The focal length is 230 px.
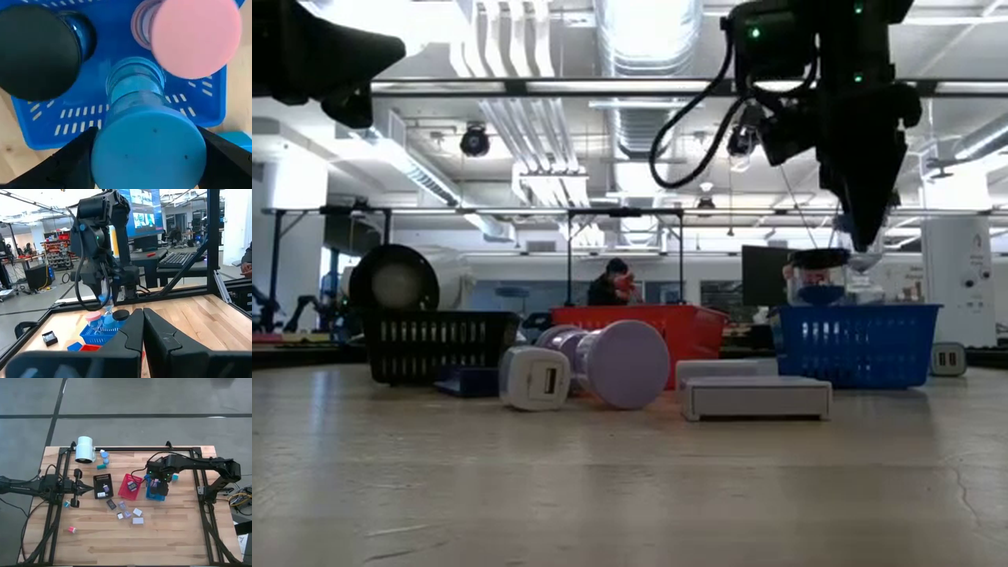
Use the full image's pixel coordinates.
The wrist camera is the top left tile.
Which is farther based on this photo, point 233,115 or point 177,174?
point 233,115

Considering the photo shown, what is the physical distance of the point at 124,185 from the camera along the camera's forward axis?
0.085 m

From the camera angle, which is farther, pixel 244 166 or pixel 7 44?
pixel 7 44

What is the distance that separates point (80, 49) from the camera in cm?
11.1

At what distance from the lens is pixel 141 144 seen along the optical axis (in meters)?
0.081

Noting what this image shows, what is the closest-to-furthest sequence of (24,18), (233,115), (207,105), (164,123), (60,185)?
1. (60,185)
2. (164,123)
3. (24,18)
4. (207,105)
5. (233,115)

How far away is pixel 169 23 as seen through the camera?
107 millimetres

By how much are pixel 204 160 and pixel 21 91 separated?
0.298 feet

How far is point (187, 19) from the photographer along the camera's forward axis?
107 mm

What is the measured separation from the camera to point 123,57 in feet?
0.688

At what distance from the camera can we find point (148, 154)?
0.082 meters

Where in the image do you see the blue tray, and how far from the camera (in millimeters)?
(37, 132), 172 millimeters

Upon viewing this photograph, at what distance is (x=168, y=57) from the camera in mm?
112

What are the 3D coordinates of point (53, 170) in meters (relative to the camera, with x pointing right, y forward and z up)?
(-0.021, 0.065, -0.022)

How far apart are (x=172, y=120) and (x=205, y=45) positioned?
0.170ft

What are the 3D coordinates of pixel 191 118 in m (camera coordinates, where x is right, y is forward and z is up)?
(0.053, 0.182, -0.019)

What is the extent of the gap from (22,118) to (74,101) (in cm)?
6.5

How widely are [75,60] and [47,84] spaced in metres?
0.019
